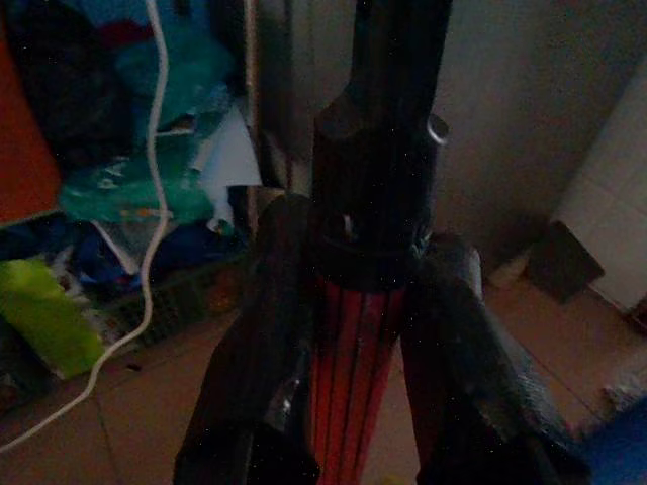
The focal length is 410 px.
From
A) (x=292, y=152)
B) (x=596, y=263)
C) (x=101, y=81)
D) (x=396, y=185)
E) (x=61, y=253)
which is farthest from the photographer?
(x=596, y=263)

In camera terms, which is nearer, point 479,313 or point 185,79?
point 479,313

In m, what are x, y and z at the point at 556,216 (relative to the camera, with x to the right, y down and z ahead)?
(0.610, -0.073, 1.077)

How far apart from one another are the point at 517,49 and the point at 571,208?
0.67m

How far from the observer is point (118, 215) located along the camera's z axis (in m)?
0.56

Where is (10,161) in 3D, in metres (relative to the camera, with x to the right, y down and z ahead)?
(-0.372, -0.099, 0.482)

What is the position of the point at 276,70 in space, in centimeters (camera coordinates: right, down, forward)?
(-8.1, -28.8, 67.7)

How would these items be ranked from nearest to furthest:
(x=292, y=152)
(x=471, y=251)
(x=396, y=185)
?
(x=396, y=185) → (x=471, y=251) → (x=292, y=152)

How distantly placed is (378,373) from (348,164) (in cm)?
5.2

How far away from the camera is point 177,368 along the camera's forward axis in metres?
0.84

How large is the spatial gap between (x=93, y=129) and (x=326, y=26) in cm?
33.2

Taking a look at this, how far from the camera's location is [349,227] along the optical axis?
67 mm

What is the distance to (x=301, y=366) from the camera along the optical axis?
6.0 centimetres

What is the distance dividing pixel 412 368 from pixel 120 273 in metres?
0.71

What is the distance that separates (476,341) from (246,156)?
609 millimetres

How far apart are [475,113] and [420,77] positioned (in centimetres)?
56.2

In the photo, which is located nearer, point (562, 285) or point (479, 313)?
point (479, 313)

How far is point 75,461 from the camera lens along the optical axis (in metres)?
0.72

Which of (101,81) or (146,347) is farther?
(146,347)

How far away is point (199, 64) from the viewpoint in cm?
67.4

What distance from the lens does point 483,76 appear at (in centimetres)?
52.2

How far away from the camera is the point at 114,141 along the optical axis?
1.854ft

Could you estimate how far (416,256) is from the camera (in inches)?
2.86
